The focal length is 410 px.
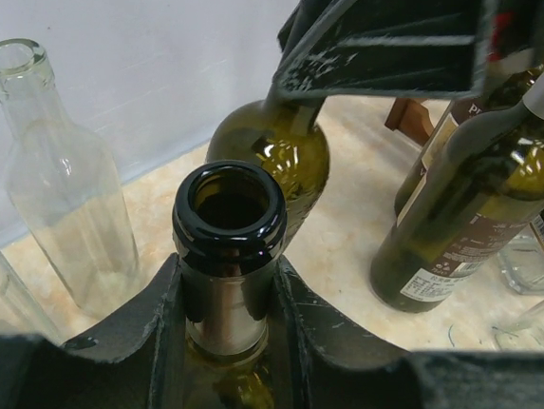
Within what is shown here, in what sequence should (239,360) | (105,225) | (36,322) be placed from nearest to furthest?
1. (239,360)
2. (36,322)
3. (105,225)

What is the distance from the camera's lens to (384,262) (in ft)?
1.284

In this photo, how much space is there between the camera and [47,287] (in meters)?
0.376

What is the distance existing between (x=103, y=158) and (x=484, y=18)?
0.675ft

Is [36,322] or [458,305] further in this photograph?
[458,305]

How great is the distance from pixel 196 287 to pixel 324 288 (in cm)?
32.0

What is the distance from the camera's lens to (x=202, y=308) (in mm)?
118

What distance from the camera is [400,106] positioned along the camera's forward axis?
0.546m

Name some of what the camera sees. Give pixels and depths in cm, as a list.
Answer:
- upright green wine bottle (230,207): 11.5 cm

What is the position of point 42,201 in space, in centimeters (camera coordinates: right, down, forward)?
(-13.2, -0.2, 22.3)

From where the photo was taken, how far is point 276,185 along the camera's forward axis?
10.5cm

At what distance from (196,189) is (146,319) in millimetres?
35

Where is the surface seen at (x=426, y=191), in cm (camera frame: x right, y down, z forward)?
(11.3, -0.9, 31.6)

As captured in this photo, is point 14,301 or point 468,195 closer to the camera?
point 14,301

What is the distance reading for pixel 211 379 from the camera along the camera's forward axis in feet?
0.496

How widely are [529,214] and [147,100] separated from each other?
1.180ft

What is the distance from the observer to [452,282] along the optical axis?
0.349m

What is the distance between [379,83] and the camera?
17.6 cm
